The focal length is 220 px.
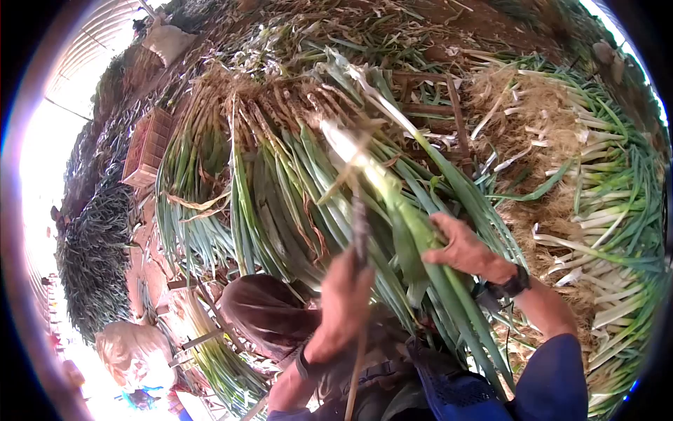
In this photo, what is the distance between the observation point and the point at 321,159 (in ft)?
1.849

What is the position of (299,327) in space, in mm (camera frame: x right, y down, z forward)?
(-122, 264, 440)

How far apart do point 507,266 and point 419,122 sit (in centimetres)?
93.3

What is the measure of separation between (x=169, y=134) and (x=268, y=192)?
146.6 centimetres

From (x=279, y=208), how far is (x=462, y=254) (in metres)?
0.490

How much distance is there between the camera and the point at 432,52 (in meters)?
1.061

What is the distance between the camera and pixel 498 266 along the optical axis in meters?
0.268

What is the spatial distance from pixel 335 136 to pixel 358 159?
0.129m

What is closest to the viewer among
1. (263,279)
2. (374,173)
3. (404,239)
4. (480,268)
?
(480,268)

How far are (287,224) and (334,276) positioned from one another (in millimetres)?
330

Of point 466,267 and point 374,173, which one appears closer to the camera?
point 466,267

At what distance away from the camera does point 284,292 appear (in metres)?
0.545

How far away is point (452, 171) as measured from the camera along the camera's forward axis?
1.607 feet

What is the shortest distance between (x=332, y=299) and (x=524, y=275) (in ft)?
0.991

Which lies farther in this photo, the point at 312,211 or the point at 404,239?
the point at 312,211

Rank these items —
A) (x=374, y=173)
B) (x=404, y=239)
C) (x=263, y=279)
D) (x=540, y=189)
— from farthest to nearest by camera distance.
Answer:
(x=540, y=189) > (x=263, y=279) > (x=374, y=173) > (x=404, y=239)

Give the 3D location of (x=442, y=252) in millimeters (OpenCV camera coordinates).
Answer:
(136, 57, 299)

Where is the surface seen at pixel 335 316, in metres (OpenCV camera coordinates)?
(-0.024, 0.147, 0.285)

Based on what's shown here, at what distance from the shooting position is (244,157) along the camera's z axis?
619 mm

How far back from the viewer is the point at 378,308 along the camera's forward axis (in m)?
0.514

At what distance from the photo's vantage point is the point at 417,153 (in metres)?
0.946

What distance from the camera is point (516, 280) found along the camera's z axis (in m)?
0.249
